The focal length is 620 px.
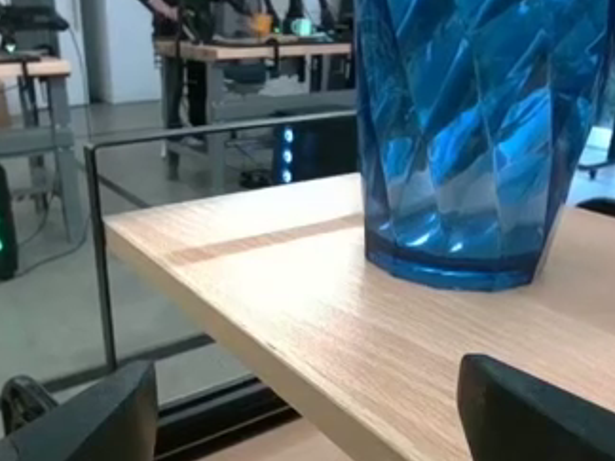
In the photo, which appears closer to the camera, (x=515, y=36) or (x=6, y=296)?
(x=515, y=36)

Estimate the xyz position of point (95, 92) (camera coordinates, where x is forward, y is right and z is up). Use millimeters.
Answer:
(5296, -1852, 1205)

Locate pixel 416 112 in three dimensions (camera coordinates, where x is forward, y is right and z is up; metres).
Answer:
(0.197, 0.033, 0.036)

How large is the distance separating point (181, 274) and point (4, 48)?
9.037 feet

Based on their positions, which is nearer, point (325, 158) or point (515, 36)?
point (515, 36)

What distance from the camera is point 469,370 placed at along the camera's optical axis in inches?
4.09

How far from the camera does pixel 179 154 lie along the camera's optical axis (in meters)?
3.767

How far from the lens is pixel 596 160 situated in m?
4.180

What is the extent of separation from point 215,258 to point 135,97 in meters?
5.484

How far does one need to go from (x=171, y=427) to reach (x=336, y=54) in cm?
336.5

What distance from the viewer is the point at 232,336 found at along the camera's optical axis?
190 millimetres

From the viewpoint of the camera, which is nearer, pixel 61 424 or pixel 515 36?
pixel 61 424

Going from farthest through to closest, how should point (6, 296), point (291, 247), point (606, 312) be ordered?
point (6, 296) > point (291, 247) > point (606, 312)

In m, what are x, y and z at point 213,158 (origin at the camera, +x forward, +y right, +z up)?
(3.490, -0.540, 0.405)

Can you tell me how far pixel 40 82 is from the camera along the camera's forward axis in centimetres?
266.3

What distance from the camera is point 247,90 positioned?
11.705 ft

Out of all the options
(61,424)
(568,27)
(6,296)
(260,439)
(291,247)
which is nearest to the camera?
(61,424)

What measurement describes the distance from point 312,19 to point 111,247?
3.559 meters

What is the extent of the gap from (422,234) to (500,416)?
12.4 centimetres

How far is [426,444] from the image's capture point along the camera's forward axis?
0.452 feet

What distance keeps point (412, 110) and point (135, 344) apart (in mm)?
1964

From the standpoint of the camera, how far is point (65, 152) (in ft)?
8.708

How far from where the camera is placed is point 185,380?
185.8 centimetres
